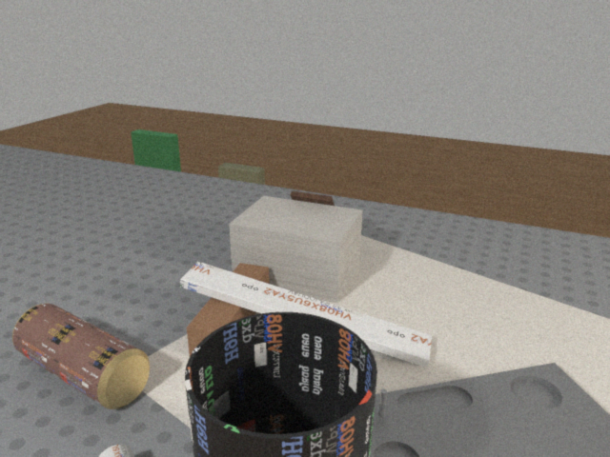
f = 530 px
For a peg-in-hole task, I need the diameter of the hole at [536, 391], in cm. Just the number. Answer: 4.2
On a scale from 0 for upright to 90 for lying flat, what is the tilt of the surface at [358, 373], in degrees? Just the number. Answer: 0
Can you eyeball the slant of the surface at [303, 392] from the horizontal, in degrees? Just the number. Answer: 89
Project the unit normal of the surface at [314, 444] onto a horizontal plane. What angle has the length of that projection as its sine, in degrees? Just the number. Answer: 90
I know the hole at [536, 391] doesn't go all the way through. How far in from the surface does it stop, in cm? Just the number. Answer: 0.5
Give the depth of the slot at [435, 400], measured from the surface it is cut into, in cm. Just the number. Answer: 0.3
